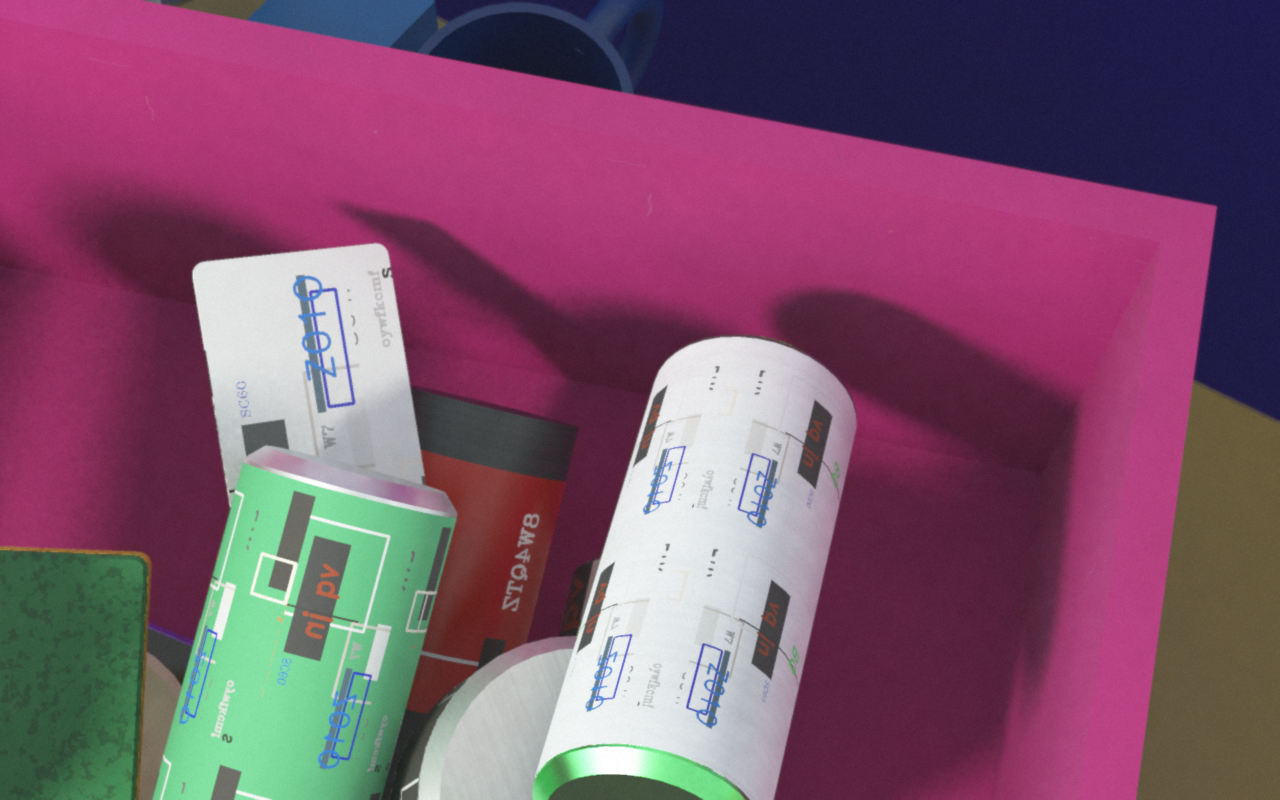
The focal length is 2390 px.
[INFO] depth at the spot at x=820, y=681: 698 millimetres.
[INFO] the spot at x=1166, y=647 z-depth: 706 millimetres.
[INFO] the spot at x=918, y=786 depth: 687 millimetres.
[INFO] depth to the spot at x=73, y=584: 601 millimetres.
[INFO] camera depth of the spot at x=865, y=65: 1290 millimetres.
